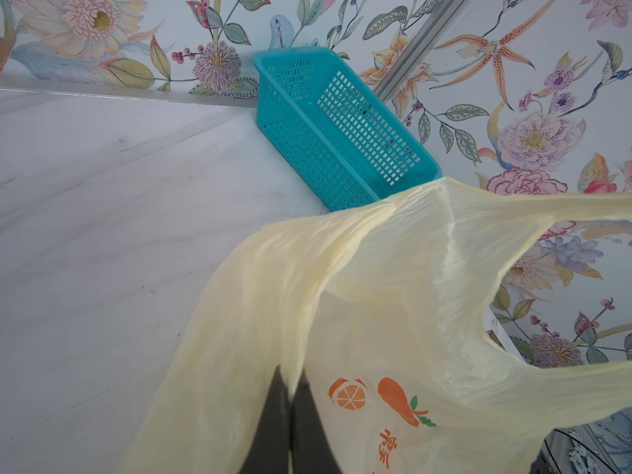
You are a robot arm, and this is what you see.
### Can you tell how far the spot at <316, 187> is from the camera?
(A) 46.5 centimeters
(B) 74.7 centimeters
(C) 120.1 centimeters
A

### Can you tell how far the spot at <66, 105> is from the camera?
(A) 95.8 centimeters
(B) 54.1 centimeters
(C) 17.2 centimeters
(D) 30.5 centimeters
D

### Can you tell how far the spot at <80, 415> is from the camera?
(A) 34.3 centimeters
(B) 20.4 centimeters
B

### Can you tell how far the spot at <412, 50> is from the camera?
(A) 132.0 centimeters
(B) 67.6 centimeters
B

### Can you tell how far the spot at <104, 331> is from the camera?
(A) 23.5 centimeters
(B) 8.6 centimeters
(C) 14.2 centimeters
A

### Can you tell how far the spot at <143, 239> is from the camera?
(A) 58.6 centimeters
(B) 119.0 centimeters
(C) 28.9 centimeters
C

